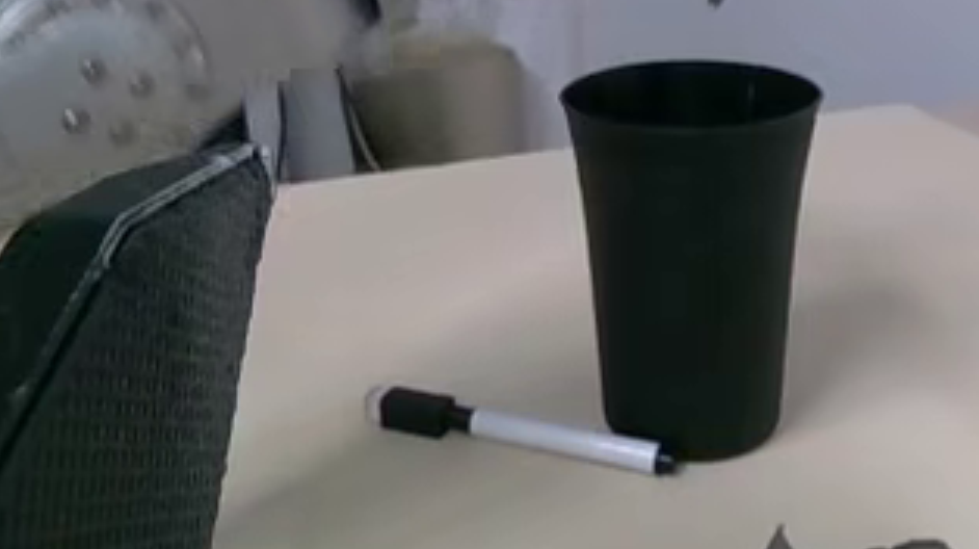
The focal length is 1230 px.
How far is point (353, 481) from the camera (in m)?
0.385
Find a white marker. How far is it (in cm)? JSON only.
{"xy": [413, 413], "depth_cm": 40.4}
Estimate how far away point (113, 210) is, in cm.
7.9
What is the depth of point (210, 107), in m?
0.277
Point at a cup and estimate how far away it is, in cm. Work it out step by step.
Location: (724, 260)
Edge pixels: (590, 245), (791, 272)
Span in the image = √((791 − 590)² + (272 − 245)²) = 203 px
Physical span ≈ 6.3 cm
Depth = focal length × physical span / span in the image = 1230 × 6.3 / 203 = 38.2 cm
